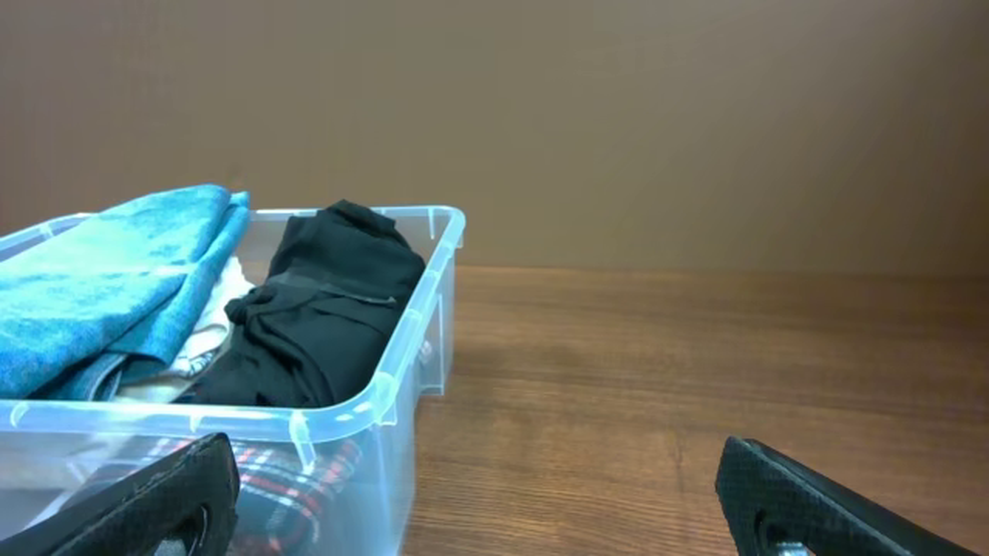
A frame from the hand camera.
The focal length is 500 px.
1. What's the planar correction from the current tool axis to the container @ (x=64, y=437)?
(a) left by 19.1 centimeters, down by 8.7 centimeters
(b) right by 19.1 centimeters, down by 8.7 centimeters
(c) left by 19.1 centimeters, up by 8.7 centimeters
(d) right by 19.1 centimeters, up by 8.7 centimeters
a
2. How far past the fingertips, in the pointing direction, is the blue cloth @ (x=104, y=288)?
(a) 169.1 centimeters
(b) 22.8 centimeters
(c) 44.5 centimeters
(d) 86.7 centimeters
b
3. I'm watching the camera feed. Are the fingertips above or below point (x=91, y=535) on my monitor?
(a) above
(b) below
a
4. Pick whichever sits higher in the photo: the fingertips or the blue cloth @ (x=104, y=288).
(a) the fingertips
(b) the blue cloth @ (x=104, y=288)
b
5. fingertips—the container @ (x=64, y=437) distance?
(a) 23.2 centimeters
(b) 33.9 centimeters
a
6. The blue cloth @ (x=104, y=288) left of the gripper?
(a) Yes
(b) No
a
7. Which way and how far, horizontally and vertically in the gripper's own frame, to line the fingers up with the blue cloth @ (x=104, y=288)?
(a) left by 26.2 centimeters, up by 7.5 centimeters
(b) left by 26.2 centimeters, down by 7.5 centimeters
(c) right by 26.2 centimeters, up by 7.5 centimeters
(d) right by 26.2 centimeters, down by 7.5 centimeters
b
